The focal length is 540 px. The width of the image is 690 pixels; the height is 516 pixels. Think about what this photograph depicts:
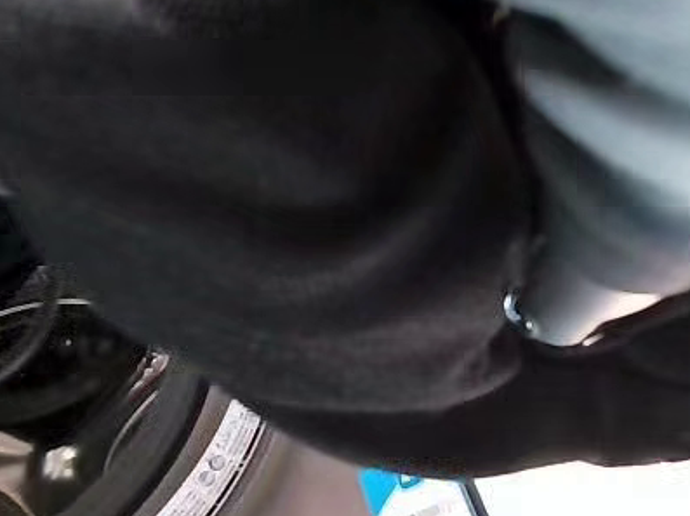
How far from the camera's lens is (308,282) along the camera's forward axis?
7.6 centimetres

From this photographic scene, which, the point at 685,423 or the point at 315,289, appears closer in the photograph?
the point at 315,289

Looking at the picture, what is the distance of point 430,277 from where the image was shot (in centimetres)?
8.1

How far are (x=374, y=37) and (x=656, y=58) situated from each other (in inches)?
1.74

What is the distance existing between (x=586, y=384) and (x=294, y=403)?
6.0 cm

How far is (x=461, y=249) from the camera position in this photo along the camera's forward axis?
81mm

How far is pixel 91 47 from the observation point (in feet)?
0.272

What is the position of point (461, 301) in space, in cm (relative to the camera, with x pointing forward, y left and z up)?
(8.3, -1.8, -0.7)

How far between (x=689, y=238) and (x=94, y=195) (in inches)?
3.11

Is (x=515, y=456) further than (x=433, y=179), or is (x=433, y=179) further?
(x=515, y=456)

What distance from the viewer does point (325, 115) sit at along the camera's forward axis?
0.090m

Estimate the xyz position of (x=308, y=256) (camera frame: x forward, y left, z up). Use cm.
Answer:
(7.5, 0.5, 0.0)

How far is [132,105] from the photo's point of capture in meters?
0.087

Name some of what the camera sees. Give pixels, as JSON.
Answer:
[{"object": "black cloth", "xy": [218, 169]}]

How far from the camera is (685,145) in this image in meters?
0.062

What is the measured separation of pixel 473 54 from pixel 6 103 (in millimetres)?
61

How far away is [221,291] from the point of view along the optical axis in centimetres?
8.0
